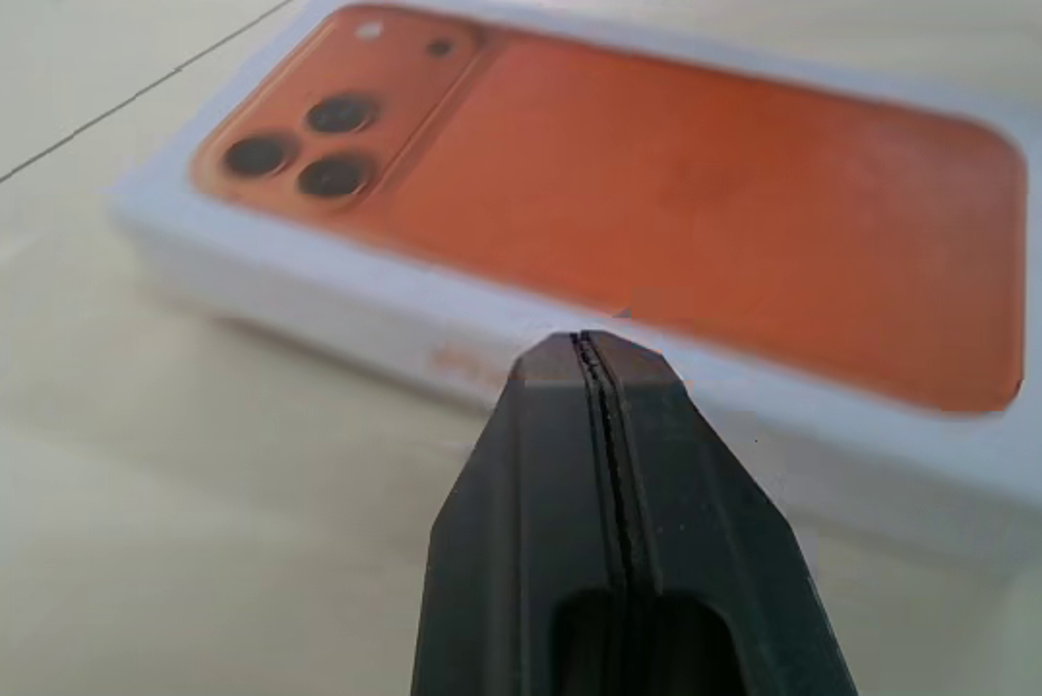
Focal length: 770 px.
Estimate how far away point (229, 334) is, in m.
0.189
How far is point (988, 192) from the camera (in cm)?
15.3
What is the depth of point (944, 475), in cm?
11.4
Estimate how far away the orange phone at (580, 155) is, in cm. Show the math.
True size ≈ 17.3 cm
Edges: (277, 66), (1020, 286)
Size in pixels = √((1020 − 277)² + (286 − 66)²) = 775 px
Depth = focal length × true size ÷ size in pixels = 770 × 17.3 ÷ 775 = 17.2 cm
